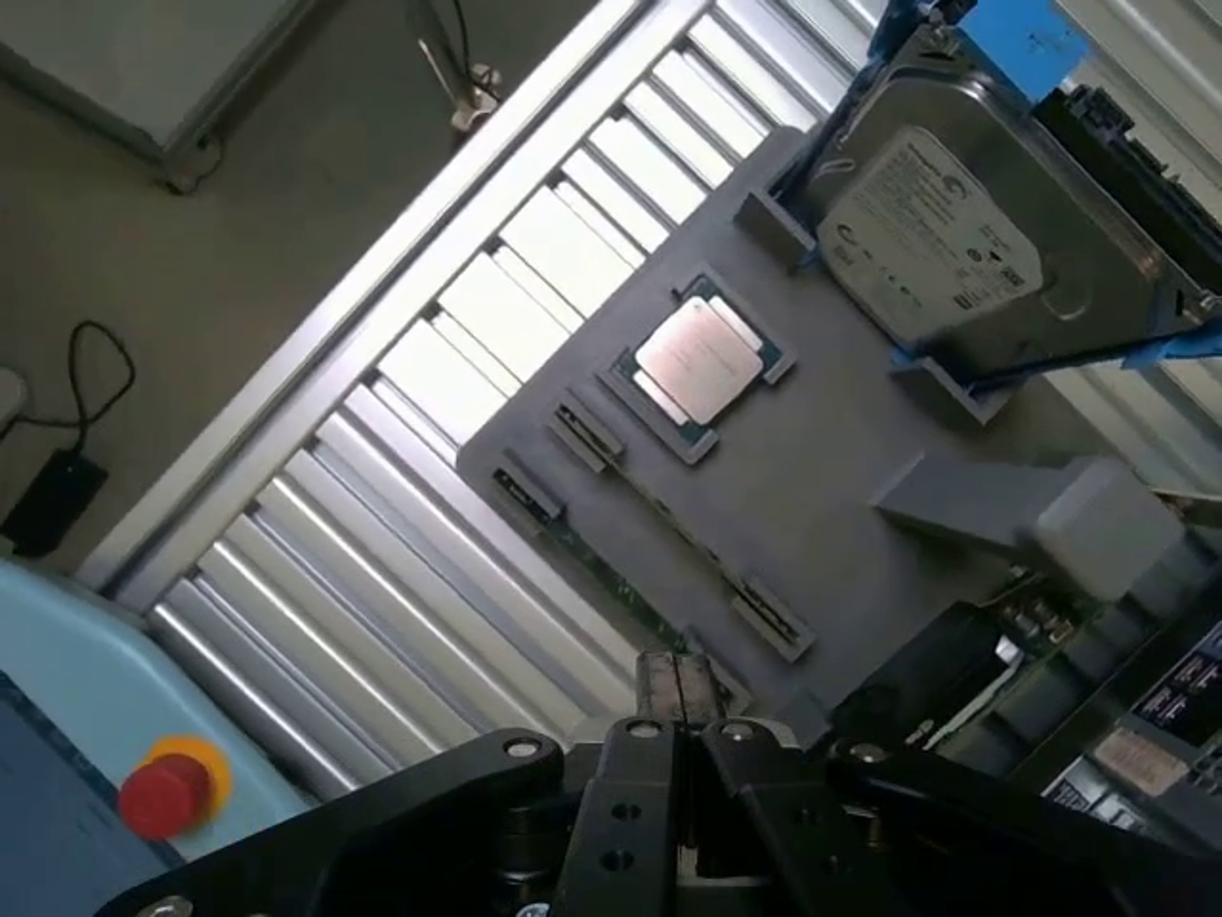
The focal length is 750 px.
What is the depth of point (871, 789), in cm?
9.8
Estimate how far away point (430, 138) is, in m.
1.161
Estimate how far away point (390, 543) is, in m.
0.340
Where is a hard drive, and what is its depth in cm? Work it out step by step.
Position in the image: (951, 201)
Opposite edges: (862, 81), (1126, 344)
Size in the image = √((1126 - 862)² + (344 - 81)²) = 373 px
Physical size ≈ 10.3 cm
Distance = focal length · physical size / size in the image = 750 · 10.3 / 373 = 20.7 cm
